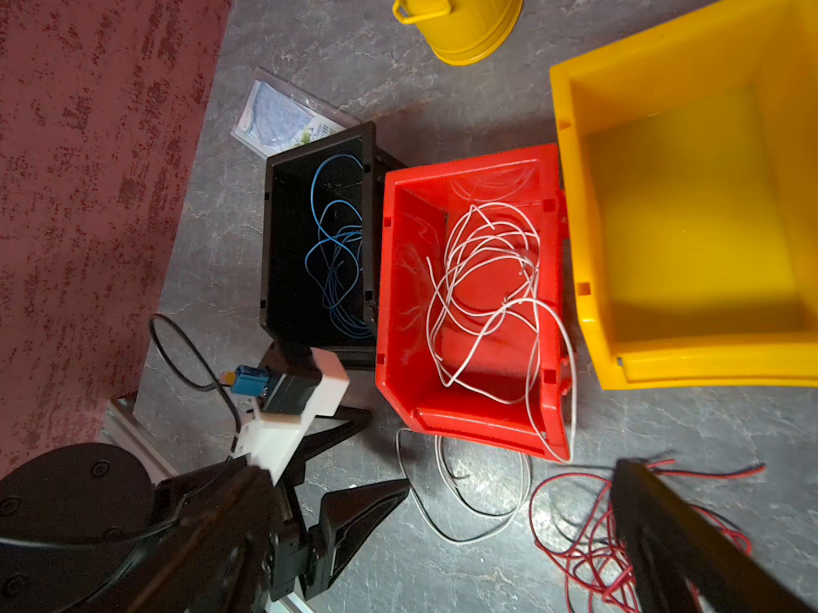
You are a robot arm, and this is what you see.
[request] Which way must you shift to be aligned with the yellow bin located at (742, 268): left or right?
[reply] right
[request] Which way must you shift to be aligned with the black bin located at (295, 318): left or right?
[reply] left
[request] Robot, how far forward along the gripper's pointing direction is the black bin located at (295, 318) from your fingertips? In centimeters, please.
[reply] 22.2
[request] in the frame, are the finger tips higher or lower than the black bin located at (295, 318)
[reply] lower
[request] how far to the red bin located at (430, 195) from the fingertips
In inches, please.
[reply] 8.5
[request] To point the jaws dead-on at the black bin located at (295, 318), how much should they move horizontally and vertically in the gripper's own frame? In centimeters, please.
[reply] 13.1 left, then 9.5 down
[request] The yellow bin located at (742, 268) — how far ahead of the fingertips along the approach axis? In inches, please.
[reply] 5.6
